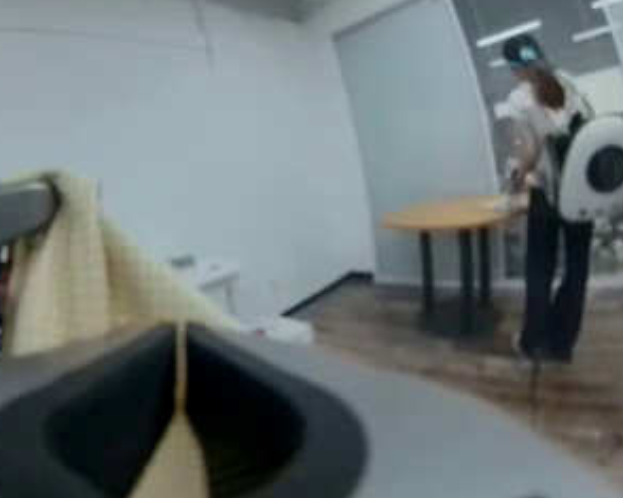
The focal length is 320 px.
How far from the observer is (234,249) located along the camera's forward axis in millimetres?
2181

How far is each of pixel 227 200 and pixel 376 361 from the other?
1.37 meters

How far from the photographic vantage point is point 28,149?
1.06 metres

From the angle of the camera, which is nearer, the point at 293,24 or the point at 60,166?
the point at 60,166

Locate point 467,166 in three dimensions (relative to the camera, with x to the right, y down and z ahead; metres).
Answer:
(1.267, -0.592, 2.592)

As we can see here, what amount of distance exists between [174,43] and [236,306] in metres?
1.73

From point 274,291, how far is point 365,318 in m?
0.71

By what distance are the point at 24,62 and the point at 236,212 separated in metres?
1.64

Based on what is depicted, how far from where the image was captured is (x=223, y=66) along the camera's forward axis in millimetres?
2050

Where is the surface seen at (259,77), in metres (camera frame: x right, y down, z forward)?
(-0.349, -1.377, 2.348)

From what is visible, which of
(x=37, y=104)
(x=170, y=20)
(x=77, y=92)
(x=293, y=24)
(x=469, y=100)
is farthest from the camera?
(x=293, y=24)

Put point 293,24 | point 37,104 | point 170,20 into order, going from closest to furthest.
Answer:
point 37,104 → point 170,20 → point 293,24

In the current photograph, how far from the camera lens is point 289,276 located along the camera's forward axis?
8.741ft

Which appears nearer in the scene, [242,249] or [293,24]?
[242,249]

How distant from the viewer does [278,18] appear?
259.4cm

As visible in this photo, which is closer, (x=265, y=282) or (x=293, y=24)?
(x=265, y=282)

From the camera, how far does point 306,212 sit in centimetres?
280.2

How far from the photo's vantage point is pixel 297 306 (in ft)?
9.07

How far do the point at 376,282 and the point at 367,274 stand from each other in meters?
0.13

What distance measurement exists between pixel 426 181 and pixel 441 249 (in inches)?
22.27

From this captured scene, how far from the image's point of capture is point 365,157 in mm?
3036

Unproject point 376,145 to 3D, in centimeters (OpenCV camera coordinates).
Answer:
(61.7, -90.8, 293.6)

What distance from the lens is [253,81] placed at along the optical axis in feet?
7.52
